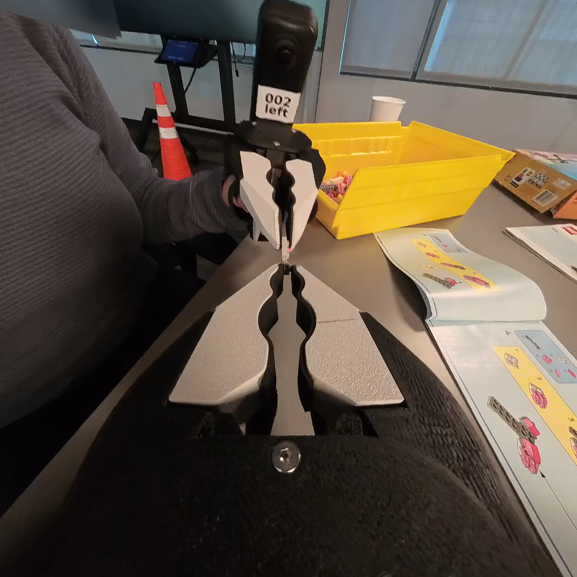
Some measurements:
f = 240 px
1. What depth does the camera see the orange cone at (x=169, y=137) at in centimetres?
161.5
2. Less than 70 centimeters between the lens and the yellow bin at (x=406, y=187)?
Yes.
3. what is distance of the open picture booklet at (x=468, y=281) to the camera
Give it in centimetres.
26.2
4. Determine whether the cardboard box at (x=537, y=184) is located at a distance greater than 29 centimeters from the camera.
Yes.
